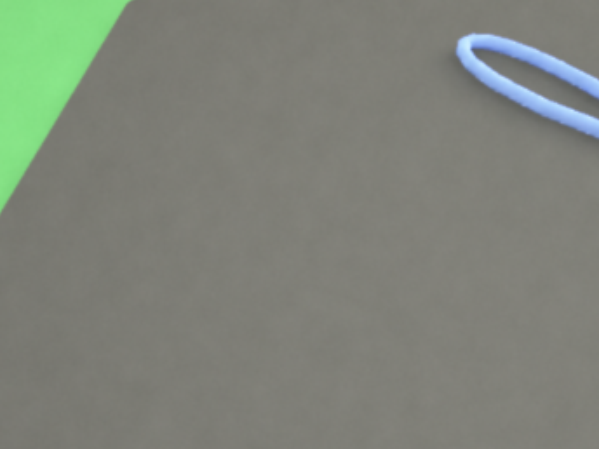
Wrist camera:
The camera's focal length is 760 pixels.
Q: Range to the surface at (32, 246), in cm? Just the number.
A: 25.2
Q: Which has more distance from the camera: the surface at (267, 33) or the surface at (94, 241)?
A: surface at (267, 33)
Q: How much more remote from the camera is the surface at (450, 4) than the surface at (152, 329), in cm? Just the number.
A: 13.9
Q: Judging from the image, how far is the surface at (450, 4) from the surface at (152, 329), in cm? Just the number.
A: 22.0
